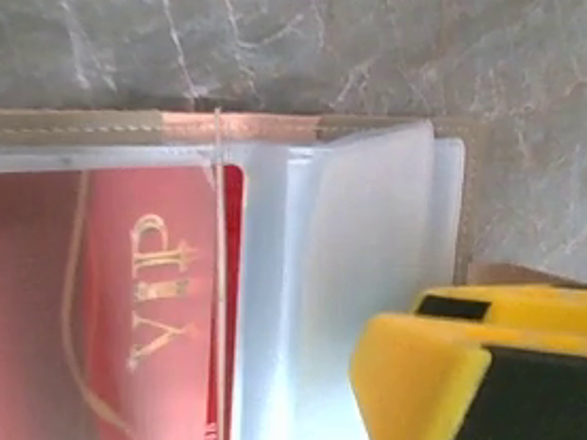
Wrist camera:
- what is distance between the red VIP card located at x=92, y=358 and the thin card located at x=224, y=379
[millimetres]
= 30
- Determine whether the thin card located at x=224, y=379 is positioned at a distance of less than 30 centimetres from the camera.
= yes
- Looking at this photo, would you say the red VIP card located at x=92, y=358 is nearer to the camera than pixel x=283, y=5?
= yes
